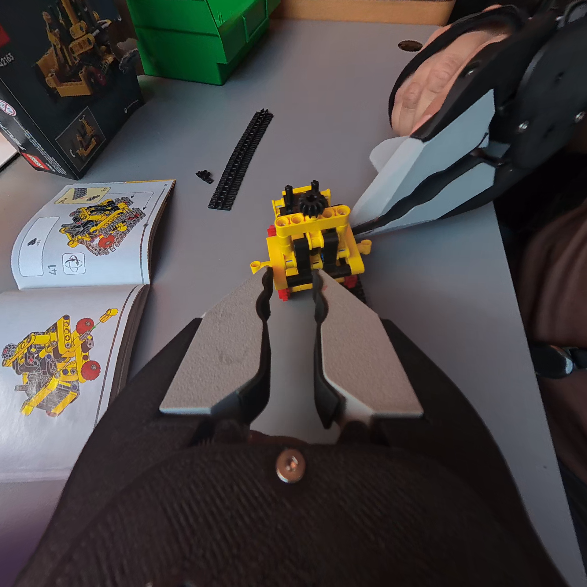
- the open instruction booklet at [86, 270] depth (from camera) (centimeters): 19
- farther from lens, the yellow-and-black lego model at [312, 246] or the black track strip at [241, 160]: black track strip
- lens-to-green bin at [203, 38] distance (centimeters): 28
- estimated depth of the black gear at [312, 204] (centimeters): 12
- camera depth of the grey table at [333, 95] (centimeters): 31
